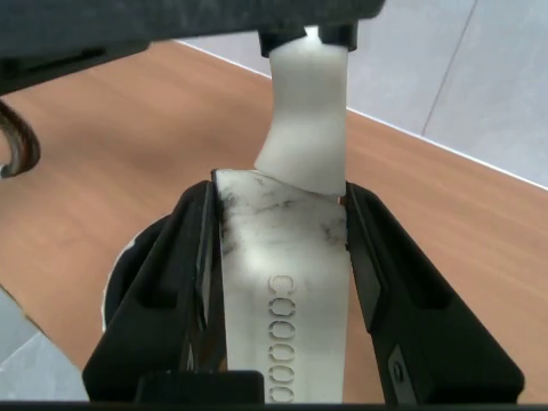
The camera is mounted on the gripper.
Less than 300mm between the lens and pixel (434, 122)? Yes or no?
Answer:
no
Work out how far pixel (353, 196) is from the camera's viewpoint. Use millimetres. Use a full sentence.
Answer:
From the viewpoint of this photo, pixel (353, 196) is 118mm away.
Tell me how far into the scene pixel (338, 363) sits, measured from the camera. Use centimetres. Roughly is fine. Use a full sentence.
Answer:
From the lens, pixel (338, 363) is about 13cm away.
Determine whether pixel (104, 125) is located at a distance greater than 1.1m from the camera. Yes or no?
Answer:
no
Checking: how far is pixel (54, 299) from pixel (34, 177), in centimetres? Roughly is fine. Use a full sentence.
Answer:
Taking depth into account, pixel (54, 299) and pixel (34, 177) are 24cm apart.
